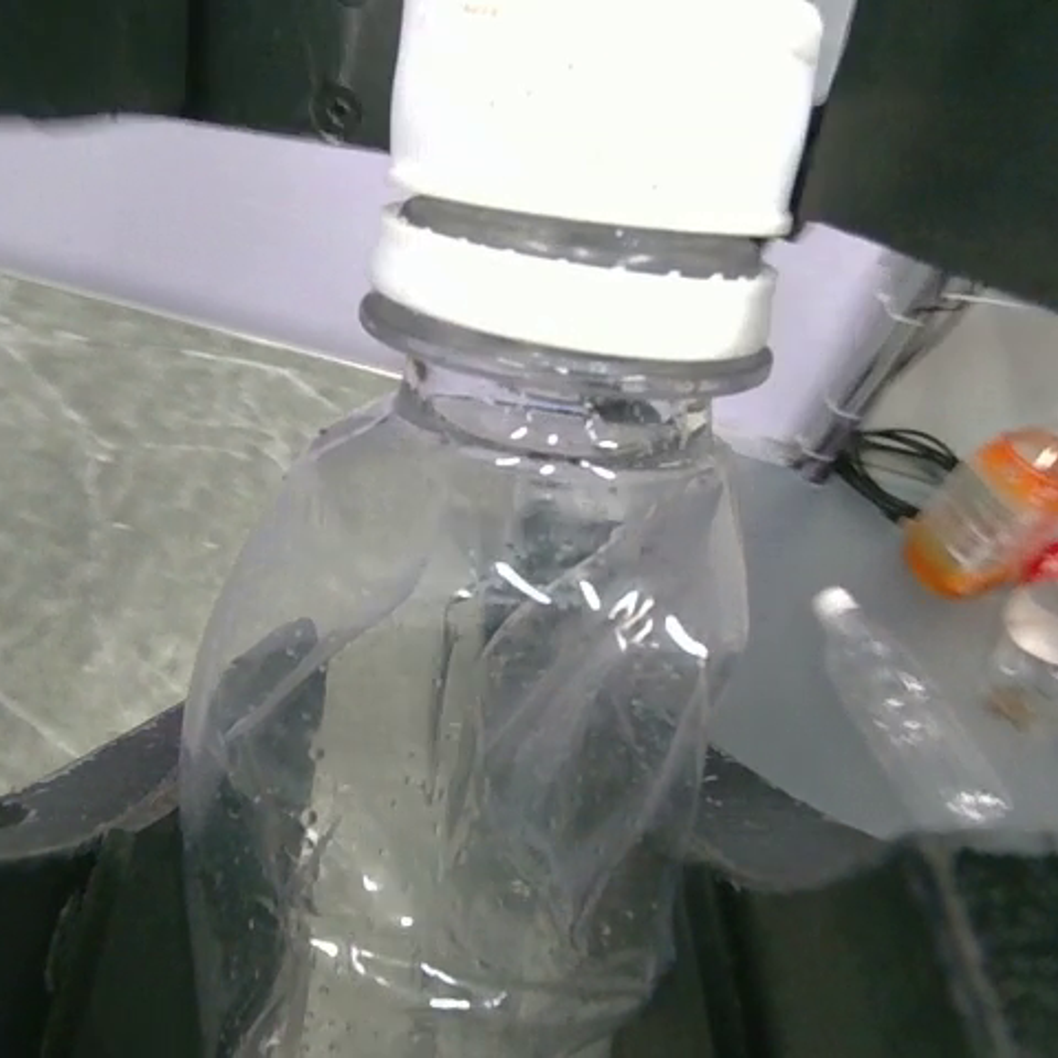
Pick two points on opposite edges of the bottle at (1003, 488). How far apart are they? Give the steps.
Physical span ~ 9.4 cm
Edge pixels: (970, 455), (1051, 536)
Span in the image = sqrt((1051 - 970)**2 + (536 - 455)**2) = 115 px
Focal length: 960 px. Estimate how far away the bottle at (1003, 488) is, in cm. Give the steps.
Distance = focal length * physical span / span in the image = 960 * 9.4 / 115 = 78.5 cm
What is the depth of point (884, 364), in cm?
86.9
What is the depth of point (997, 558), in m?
0.821
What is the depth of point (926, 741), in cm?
69.1
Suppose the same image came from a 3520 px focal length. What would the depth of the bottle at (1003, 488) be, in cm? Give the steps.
Distance = focal length * physical span / span in the image = 3520 * 9.4 / 115 = 287.7 cm
